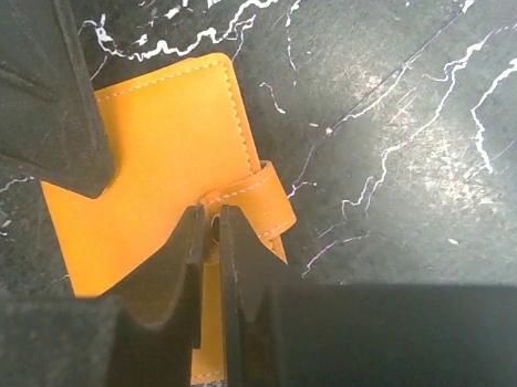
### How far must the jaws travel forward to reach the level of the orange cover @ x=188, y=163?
Roughly 17 mm ahead of the tips.

